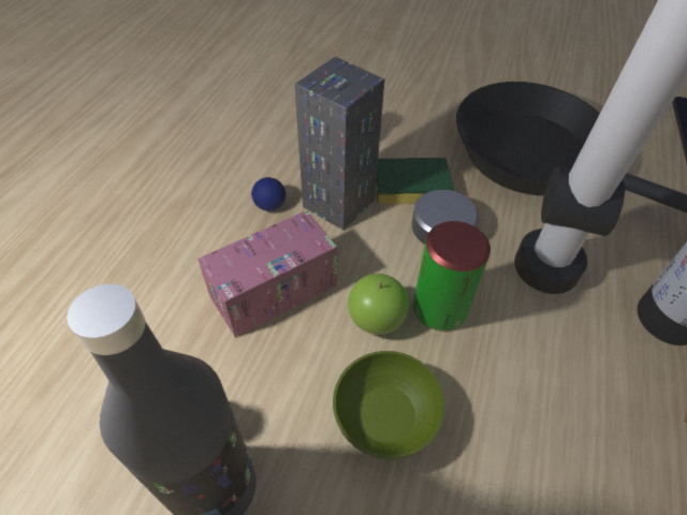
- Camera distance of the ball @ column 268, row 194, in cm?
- ~67.9 cm.
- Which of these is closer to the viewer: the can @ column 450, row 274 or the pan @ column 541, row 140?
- The can.
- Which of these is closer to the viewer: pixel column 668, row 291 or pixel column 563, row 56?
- Pixel column 668, row 291.
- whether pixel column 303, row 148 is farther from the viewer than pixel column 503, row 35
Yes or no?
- No.
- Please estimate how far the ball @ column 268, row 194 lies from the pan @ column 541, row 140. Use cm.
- ~44.0 cm.
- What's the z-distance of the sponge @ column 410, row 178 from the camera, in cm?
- ~72.0 cm.
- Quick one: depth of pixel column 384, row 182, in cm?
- ~71.3 cm.
